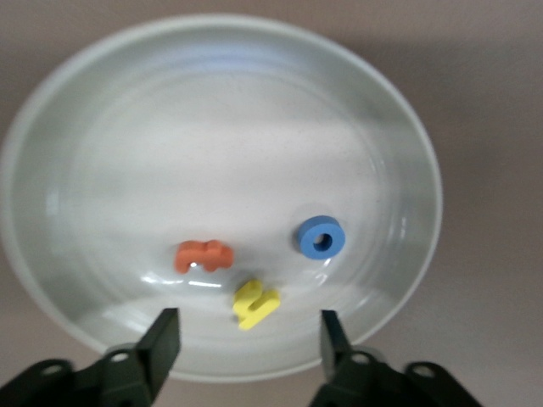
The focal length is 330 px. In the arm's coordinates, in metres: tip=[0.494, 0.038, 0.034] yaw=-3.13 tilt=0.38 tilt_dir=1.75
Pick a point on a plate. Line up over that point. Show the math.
Plate: at (229, 129)
Going straight down, the gripper lands at: (250, 279)
Gap right in the image ≈ -0.006 m
Gap up in the image ≈ 0.089 m
Image right, in the arm's axes = (cos(yaw), sin(yaw)) = (cos(-3.13), sin(-3.13)) = (-1.000, -0.012)
Image up, in the arm's axes = (-sin(yaw), cos(yaw)) = (0.012, -1.000)
Move = gap right × image right + gap up × image up = -0.006 × (-1.000, -0.012) + 0.089 × (0.012, -1.000) = (0.007, -0.089) m
Goal = tip + move = (0.494, 0.038) + (0.007, -0.089) = (0.501, -0.051) m
Length of the move = √(0.007² + (-0.089)²) = 0.089 m
Lined up before the move (within 0.02 m)? 0.089 ≥ 0.02, so no
